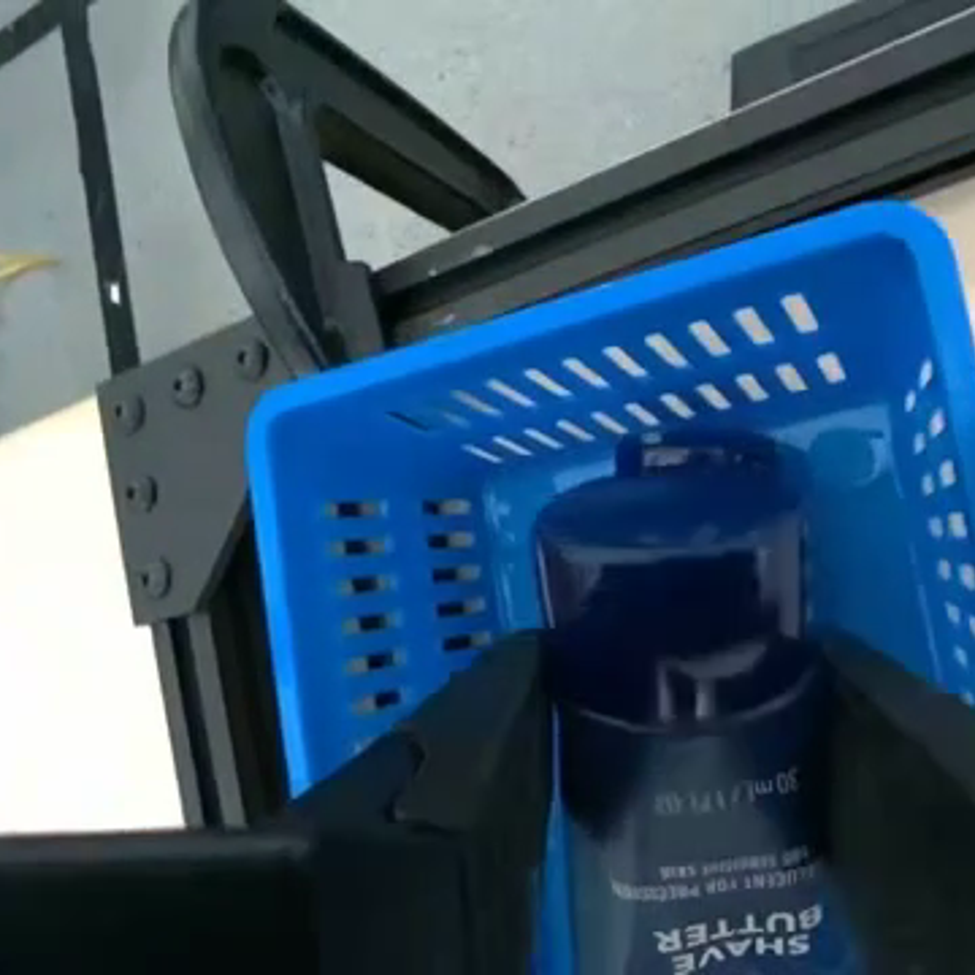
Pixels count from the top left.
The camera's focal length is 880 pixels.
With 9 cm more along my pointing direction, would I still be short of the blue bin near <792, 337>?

no

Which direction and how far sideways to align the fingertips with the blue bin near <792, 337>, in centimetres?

right 2.2

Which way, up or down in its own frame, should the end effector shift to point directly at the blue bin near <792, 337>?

up

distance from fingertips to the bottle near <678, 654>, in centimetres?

2.3

